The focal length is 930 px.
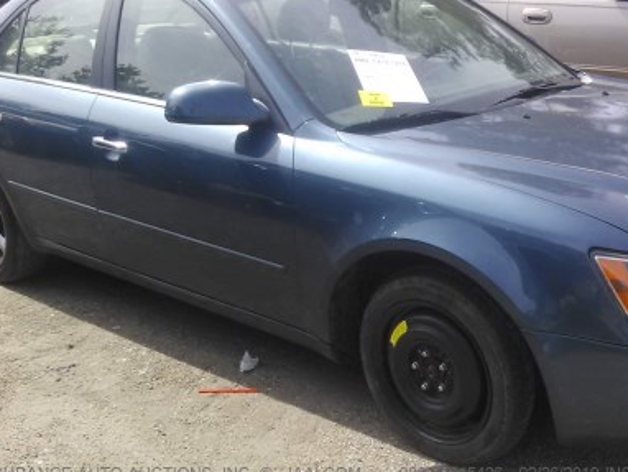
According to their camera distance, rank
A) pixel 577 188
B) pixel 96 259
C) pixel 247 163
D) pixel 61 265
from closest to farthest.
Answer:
pixel 577 188 → pixel 247 163 → pixel 96 259 → pixel 61 265

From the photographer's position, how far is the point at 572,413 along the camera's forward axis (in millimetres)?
2686

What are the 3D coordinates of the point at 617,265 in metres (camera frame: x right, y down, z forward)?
(0.85, 0.08, 2.53)

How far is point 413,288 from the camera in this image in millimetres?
2981

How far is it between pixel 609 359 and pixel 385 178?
3.05 ft

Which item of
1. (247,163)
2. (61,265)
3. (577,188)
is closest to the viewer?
(577,188)

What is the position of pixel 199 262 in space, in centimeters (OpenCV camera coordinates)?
(-45, 11, 371)

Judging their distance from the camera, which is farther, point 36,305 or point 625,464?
point 36,305

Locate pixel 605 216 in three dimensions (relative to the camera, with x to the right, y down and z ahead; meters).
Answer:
(0.83, -0.06, 2.60)

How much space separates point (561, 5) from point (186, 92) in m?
4.08

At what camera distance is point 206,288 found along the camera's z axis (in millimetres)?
3765

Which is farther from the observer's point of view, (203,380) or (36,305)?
(36,305)

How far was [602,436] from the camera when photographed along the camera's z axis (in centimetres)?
270

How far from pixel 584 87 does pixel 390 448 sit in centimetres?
176

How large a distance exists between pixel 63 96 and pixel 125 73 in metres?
0.40

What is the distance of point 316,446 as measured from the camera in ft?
10.9

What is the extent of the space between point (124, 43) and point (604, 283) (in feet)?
8.07

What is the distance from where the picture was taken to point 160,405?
12.3ft

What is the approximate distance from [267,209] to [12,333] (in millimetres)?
1849

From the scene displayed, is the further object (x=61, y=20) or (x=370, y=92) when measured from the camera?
(x=61, y=20)

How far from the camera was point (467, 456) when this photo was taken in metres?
3.02

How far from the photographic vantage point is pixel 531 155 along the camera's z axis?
9.71ft

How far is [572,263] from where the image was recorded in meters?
2.58
